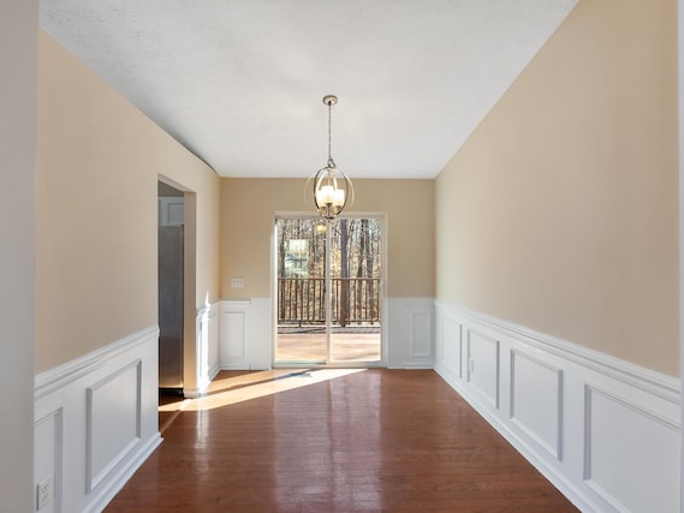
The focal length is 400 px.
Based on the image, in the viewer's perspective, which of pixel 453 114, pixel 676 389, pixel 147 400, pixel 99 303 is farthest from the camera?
pixel 453 114

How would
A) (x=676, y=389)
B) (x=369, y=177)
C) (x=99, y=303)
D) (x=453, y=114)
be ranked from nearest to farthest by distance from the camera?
(x=676, y=389) < (x=99, y=303) < (x=453, y=114) < (x=369, y=177)

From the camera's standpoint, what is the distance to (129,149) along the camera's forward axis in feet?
8.41

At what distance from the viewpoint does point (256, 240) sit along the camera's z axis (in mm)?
4971

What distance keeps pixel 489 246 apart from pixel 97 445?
10.3 ft

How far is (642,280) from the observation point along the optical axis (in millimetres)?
1817

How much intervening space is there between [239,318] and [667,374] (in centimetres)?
420

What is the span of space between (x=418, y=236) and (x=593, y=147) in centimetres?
301

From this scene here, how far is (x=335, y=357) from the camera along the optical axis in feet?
17.0

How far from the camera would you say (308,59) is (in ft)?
8.99

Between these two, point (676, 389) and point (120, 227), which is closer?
point (676, 389)

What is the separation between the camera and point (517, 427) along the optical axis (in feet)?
9.66

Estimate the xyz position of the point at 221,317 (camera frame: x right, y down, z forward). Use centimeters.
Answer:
(-151, 77, 491)

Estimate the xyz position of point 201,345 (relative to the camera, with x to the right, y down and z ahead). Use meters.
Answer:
(-1.49, 0.94, 4.13)

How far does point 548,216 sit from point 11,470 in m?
2.75

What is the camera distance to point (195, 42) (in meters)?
2.54

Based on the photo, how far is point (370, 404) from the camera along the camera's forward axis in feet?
12.4

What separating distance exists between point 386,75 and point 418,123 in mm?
883

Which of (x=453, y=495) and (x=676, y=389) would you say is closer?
(x=676, y=389)

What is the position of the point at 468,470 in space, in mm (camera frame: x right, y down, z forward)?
(830, 1413, 2638)

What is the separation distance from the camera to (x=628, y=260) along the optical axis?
74.9 inches

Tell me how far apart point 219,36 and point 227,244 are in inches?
111

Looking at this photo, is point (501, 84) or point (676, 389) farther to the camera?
point (501, 84)
